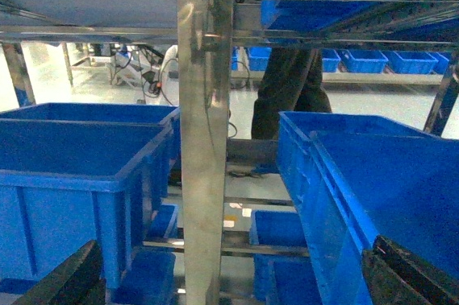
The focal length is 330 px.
Tell me which way, left or right, the TCP should go for the shelf post at (202,171). Answer: left
How far past the fingertips, in the pointing direction, is the shelf post at (202,171)? Answer in cm. No need to be exact. Answer: 16cm
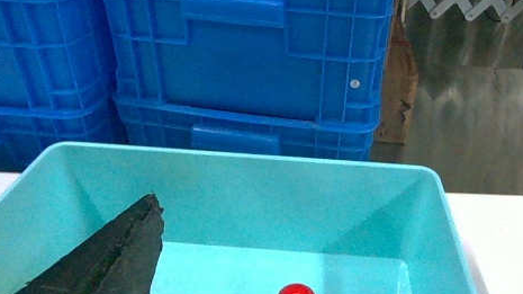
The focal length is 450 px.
Tell me which way, left or right, the TCP should go for the blue box at (224,192). Answer: left
How far past the fingertips, in the pointing direction, is the blue box at (224,192)? Answer in cm. No need to be exact. Answer: 22cm
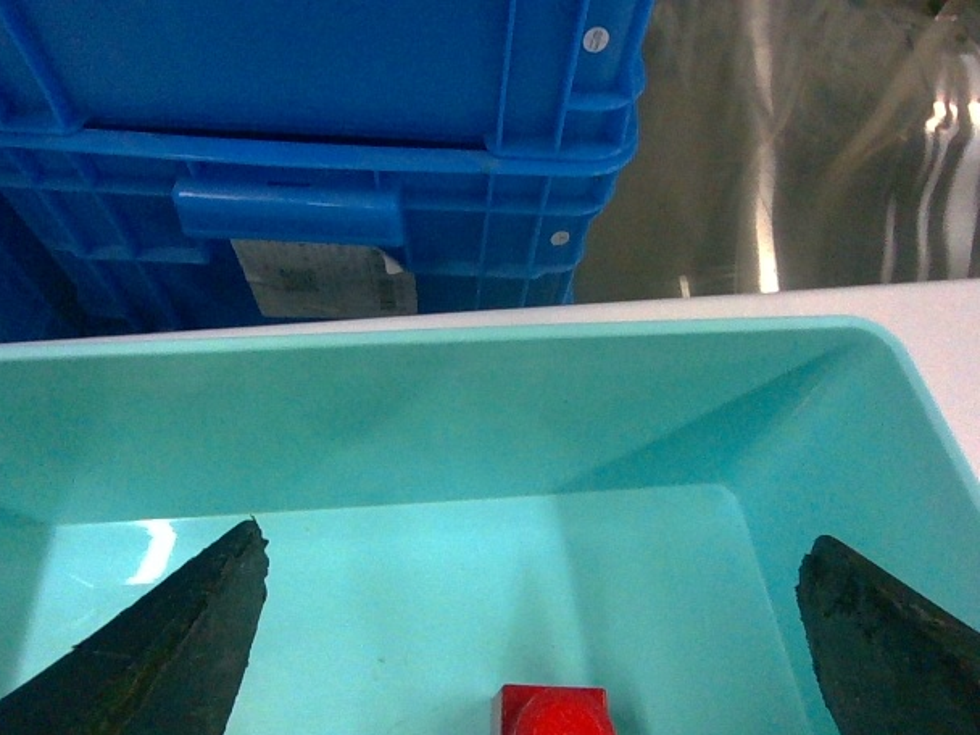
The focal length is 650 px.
Tell me which way, left or right, the TCP should go for the red block at (558,730). Answer: right
How far past the fingertips, in the pointing direction, is the red block at (558,730)? Answer in cm. No need to be exact. Answer: 2cm
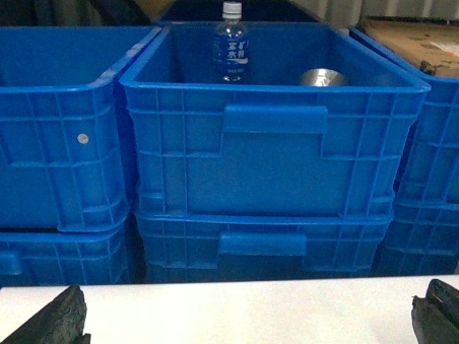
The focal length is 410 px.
Tell me which way, left or right, the TCP should go for the stacked blue crates at (271,138). Answer: right
How far past the fingertips, in the pointing direction, is the stacked blue crates at (271,138)? Answer in cm. No need to be exact. Answer: 33cm
